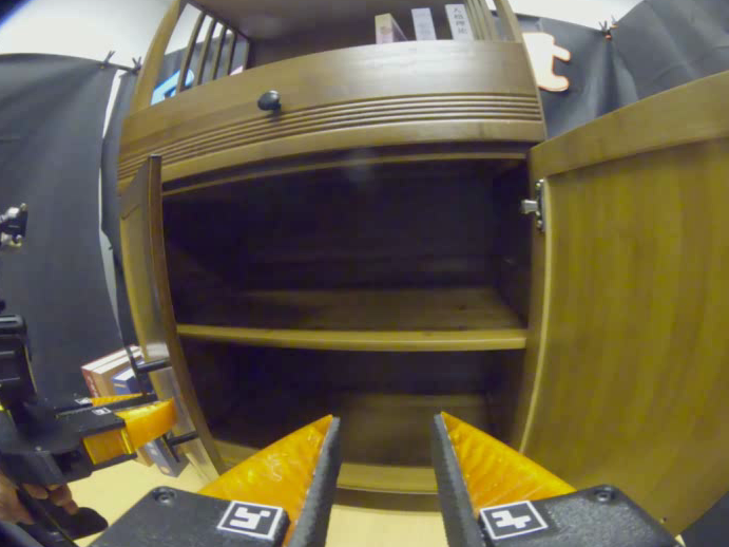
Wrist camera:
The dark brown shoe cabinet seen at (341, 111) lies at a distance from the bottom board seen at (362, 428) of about 64 cm.
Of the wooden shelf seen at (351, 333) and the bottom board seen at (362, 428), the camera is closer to the wooden shelf.
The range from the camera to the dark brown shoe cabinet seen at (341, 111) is 33 cm.
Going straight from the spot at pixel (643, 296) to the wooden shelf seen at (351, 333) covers 33 cm.
